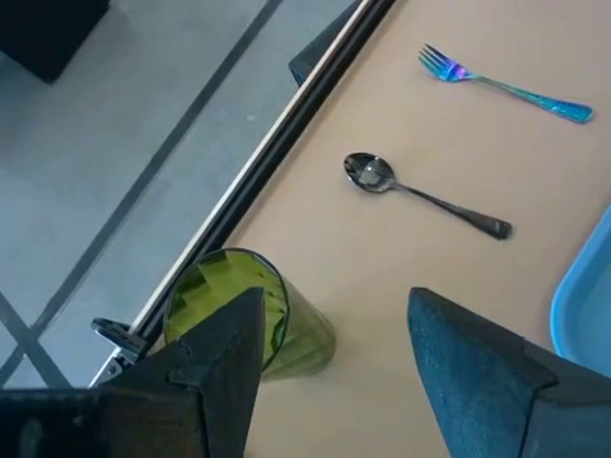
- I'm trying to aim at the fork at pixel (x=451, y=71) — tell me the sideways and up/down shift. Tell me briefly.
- 0.152 metres right and 0.068 metres up.
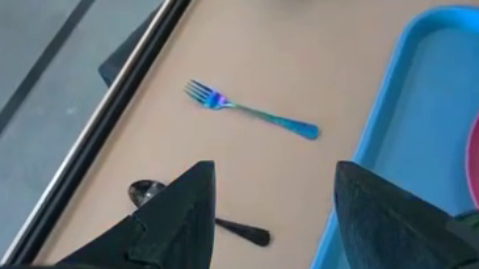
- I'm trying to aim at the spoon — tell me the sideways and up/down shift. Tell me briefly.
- 0.123 metres left and 0.207 metres down.
